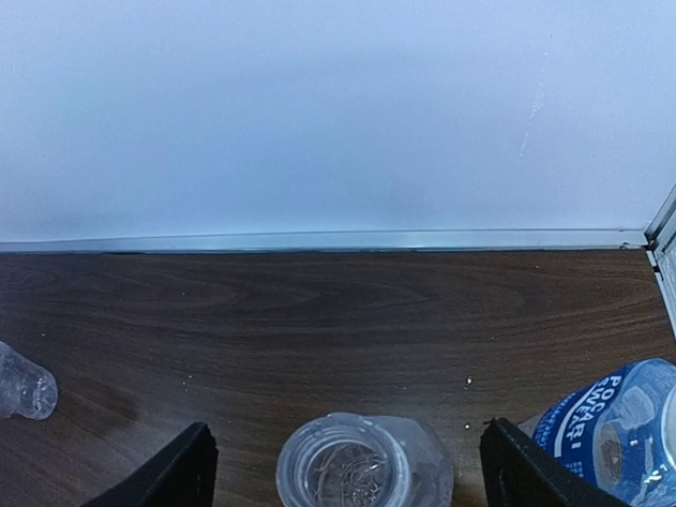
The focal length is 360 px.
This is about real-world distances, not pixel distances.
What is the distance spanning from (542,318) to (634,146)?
0.185 m

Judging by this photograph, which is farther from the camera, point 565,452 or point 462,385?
point 462,385

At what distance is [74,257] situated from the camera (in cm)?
43.6

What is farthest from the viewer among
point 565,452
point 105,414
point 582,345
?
point 105,414

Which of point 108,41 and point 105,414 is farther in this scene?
point 105,414

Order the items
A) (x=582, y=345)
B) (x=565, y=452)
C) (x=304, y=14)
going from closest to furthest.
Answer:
(x=565, y=452) < (x=304, y=14) < (x=582, y=345)

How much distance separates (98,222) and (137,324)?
18.7 cm

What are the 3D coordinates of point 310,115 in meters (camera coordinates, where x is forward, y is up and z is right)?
(0.279, 0.112, -0.023)

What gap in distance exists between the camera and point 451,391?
265mm

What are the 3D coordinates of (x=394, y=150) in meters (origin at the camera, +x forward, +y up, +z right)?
(0.300, 0.088, 0.048)

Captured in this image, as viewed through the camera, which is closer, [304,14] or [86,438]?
[304,14]

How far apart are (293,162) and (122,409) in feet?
0.960

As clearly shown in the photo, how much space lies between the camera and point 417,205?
0.348m

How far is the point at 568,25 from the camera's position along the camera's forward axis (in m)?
0.182

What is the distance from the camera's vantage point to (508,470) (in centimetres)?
7.4

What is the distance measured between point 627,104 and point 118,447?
0.546 metres

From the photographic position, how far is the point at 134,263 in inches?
15.99

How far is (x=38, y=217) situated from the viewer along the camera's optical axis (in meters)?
0.439

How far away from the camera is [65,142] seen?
1.038 ft

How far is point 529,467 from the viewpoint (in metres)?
0.064

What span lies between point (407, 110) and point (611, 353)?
274mm

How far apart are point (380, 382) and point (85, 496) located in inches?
12.28

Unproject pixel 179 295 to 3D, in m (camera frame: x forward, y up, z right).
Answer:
(0.365, -0.045, -0.171)
